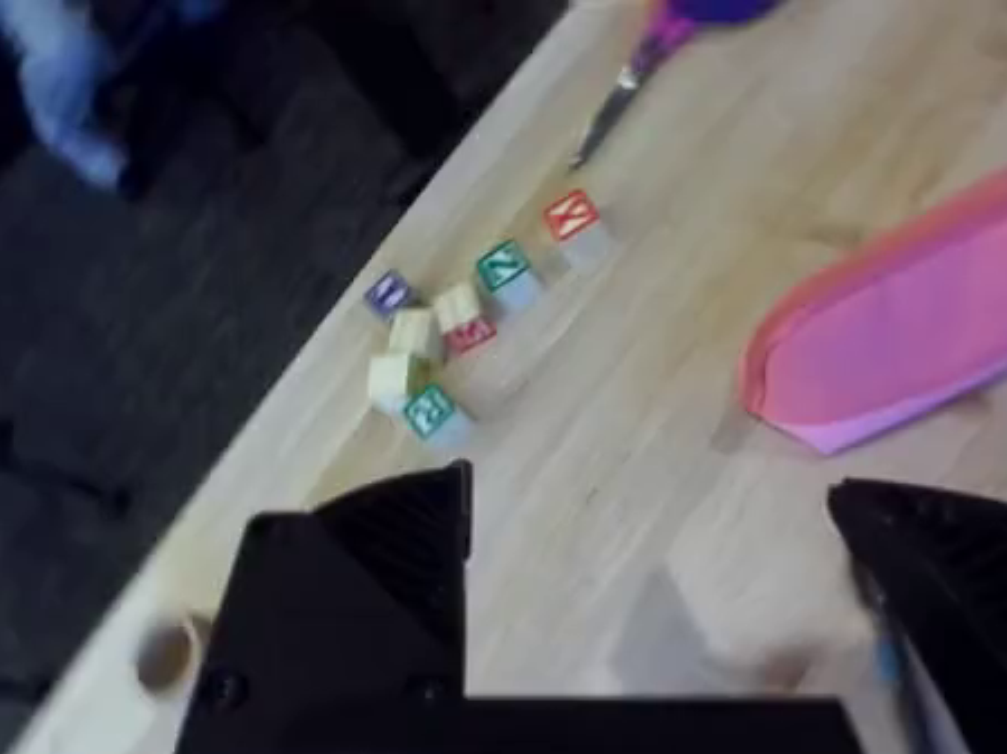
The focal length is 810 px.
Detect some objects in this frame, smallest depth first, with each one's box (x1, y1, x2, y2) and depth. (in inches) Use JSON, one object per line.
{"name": "wooden letter block", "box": [403, 385, 472, 447], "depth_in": 20.4}
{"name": "wooden letter block", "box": [544, 190, 613, 268], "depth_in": 20.6}
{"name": "brown cylindrical object", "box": [134, 613, 213, 698], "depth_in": 20.7}
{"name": "wooden letter block", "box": [477, 239, 542, 315], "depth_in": 20.9}
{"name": "wooden letter block", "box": [434, 282, 497, 354], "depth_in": 21.2}
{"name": "wooden letter block", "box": [367, 354, 427, 416], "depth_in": 21.4}
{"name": "wooden letter block", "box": [389, 309, 443, 362], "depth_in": 21.6}
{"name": "wooden letter block", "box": [365, 271, 416, 320], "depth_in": 22.4}

